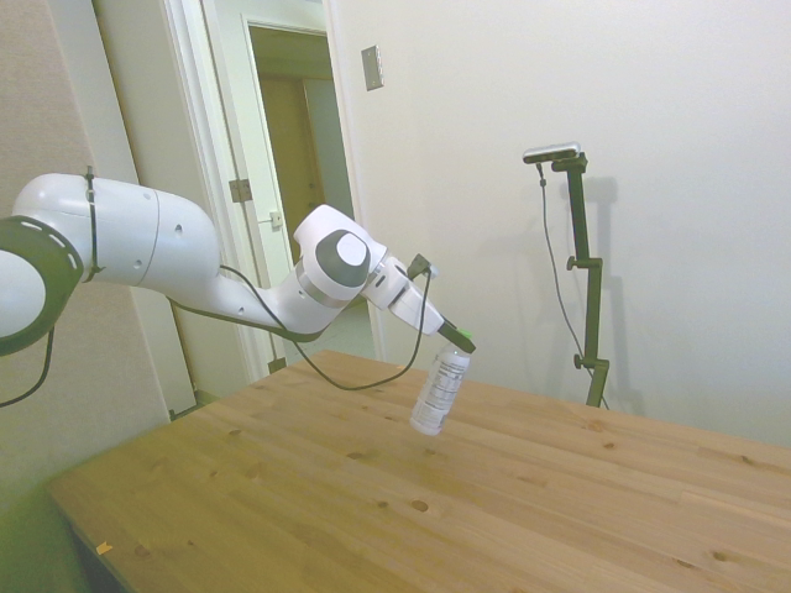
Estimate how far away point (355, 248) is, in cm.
70.2
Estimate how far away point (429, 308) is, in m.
0.73
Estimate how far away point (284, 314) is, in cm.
71.3
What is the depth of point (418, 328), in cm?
73.1
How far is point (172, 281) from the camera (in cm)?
52.5
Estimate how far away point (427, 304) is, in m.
0.72
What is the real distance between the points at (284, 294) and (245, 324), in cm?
7.0
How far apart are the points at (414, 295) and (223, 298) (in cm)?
26.8
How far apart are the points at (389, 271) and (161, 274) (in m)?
0.34
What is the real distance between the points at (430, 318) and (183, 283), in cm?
34.7
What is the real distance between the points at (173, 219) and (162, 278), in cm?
6.4
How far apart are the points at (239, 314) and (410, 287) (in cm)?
24.7
